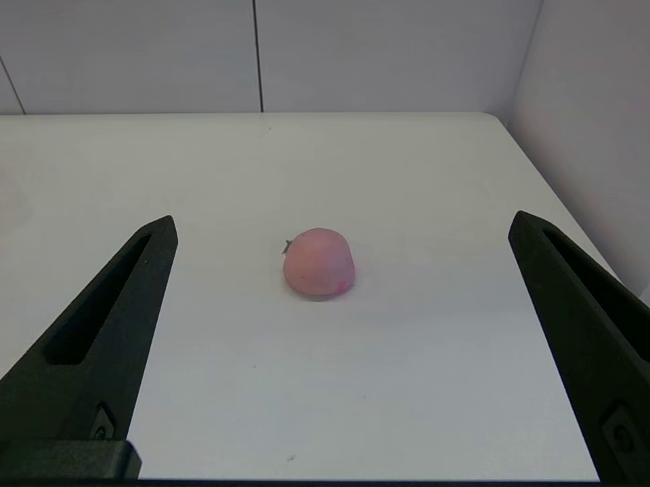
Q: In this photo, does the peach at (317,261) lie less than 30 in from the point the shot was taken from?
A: Yes.
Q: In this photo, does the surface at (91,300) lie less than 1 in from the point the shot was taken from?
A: No.
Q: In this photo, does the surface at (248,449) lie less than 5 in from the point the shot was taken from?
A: No.
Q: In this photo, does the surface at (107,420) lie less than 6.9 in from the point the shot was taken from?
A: Yes.
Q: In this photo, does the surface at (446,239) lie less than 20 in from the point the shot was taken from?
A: Yes.
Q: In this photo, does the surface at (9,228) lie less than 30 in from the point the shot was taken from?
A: Yes.
